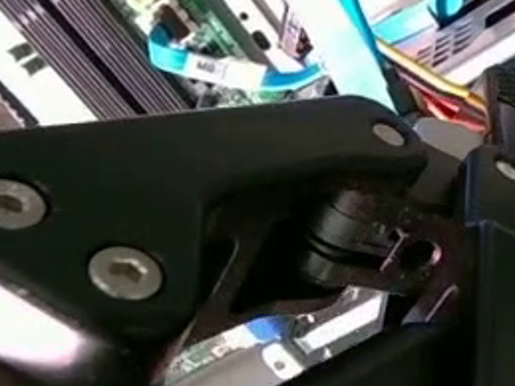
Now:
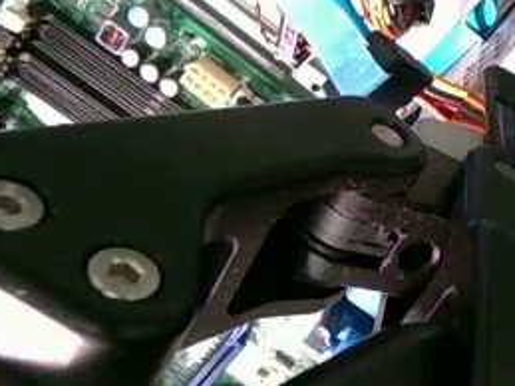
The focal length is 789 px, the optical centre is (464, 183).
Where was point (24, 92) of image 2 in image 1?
out of view
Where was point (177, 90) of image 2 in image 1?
out of view
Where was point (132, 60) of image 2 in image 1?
out of view
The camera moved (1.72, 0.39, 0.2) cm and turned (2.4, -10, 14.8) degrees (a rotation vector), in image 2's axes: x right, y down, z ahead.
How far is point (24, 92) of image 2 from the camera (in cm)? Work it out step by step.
Match in image 1: out of view, so can't triangulate
Depth by eye ≈ 32.7 cm
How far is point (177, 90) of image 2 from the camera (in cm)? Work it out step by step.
Match in image 1: out of view, so can't triangulate
Depth by eye ≈ 31.5 cm
